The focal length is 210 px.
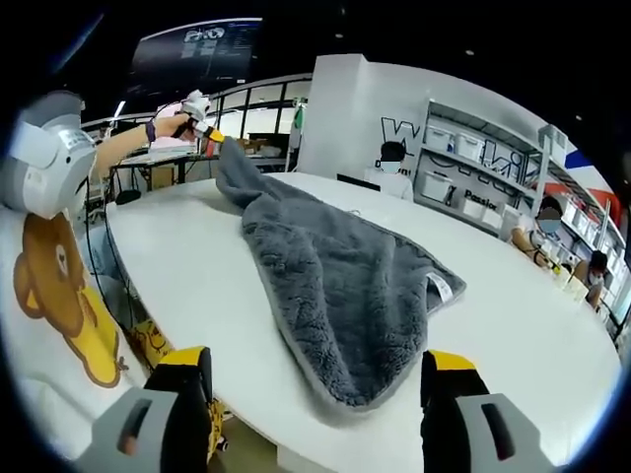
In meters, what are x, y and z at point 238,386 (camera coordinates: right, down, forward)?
(-0.060, 0.102, 0.126)

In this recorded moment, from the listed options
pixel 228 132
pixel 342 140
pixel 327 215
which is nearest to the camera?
pixel 327 215

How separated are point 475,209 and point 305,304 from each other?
2.399 meters

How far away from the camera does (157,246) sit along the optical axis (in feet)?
0.902

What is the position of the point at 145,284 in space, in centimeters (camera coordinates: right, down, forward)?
(-21.7, 4.0, 19.5)

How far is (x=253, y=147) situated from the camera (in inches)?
109.84

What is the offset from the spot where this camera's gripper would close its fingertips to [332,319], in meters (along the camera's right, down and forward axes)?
(0.004, 0.011, 0.070)

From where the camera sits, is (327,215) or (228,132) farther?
(228,132)

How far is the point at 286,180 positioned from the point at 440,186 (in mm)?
1655

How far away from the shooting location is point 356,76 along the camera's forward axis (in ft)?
6.761

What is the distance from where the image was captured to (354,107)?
2270 mm

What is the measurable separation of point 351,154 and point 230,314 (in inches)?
108.80

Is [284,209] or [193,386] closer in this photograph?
[193,386]

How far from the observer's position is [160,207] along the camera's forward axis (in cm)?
44.0

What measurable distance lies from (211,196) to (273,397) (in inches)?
23.91

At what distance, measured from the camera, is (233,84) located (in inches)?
131.93

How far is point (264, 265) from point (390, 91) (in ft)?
9.753

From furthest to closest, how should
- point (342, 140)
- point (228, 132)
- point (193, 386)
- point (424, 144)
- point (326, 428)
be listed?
point (228, 132)
point (342, 140)
point (424, 144)
point (326, 428)
point (193, 386)

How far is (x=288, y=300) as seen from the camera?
0.672ft

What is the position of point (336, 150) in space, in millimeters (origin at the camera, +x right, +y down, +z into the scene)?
(268, -1396, 2572)

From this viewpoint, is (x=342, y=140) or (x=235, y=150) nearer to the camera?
(x=235, y=150)

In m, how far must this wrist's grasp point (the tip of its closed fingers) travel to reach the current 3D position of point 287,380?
0.059

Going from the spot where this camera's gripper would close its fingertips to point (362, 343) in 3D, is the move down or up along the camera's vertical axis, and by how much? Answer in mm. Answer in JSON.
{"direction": "down", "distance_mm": 27}

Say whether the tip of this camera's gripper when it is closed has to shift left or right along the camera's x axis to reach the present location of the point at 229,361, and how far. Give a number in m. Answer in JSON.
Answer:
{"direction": "left", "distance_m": 0.084}

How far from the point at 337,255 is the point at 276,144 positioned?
10.667ft

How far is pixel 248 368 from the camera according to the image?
14.5cm

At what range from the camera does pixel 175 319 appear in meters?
0.167
